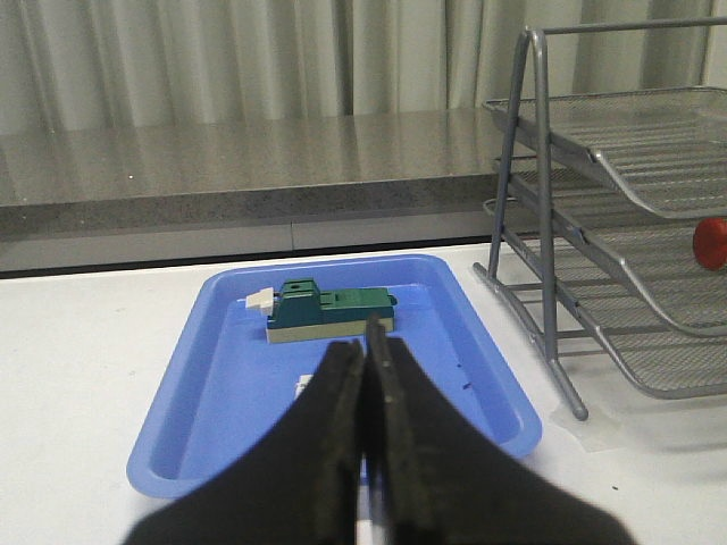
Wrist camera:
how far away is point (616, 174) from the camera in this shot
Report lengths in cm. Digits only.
35.4

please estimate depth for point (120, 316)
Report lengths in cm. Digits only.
59.3

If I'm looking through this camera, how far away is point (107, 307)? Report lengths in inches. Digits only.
24.2

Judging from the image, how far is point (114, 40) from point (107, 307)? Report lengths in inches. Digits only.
29.5

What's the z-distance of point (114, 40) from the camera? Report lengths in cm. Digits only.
113.9

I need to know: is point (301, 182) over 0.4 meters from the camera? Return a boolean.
True

